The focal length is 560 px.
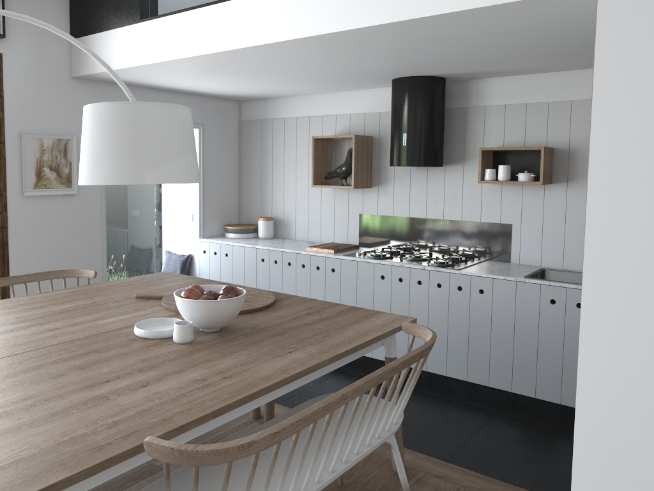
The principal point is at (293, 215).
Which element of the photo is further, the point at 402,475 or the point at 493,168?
the point at 493,168

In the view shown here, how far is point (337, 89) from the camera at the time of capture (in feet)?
16.5

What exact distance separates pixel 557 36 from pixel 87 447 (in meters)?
2.85

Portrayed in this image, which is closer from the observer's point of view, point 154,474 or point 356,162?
point 154,474

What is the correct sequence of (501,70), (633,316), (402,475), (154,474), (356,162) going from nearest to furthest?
(633,316) → (402,475) → (154,474) → (501,70) → (356,162)

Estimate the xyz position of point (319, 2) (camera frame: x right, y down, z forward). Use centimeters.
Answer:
(13, -111, 293)

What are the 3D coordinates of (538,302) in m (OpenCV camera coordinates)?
(1.57, 0.56, 3.62)

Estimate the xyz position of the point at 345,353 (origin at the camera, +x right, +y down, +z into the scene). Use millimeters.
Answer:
(200, 537, 2200)

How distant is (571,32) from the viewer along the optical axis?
2.85 meters

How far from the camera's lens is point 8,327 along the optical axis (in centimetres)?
248

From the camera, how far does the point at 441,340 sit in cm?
405

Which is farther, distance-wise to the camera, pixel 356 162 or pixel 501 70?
pixel 356 162

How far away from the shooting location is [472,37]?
298 cm

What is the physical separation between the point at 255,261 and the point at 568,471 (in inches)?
116

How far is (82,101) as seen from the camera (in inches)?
178

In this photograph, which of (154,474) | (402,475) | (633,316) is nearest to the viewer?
(633,316)

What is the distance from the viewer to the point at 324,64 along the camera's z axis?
12.5 ft

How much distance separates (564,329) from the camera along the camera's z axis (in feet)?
11.6

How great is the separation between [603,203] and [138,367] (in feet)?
5.73

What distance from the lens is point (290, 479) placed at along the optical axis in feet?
5.98

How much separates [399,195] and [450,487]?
8.68ft

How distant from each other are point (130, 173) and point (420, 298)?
2750 mm

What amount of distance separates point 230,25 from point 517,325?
2634mm
